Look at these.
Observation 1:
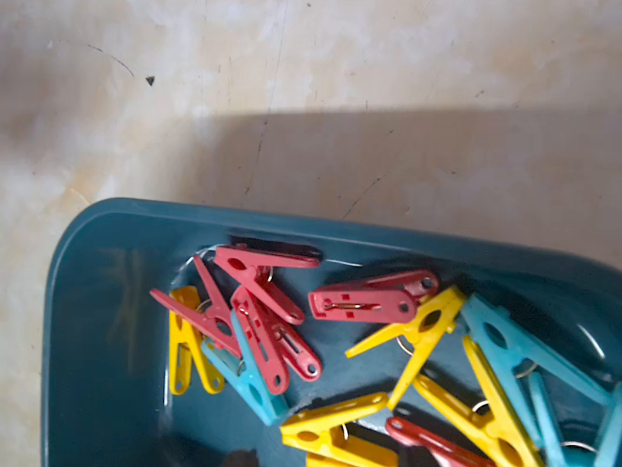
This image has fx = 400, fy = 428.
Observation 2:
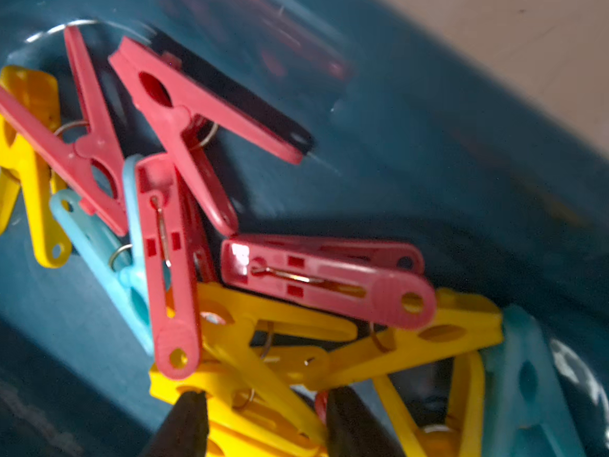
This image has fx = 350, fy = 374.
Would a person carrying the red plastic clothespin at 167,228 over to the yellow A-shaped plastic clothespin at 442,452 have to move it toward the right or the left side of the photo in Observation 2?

Right

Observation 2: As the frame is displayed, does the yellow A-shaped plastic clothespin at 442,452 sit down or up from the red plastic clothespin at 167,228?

Down

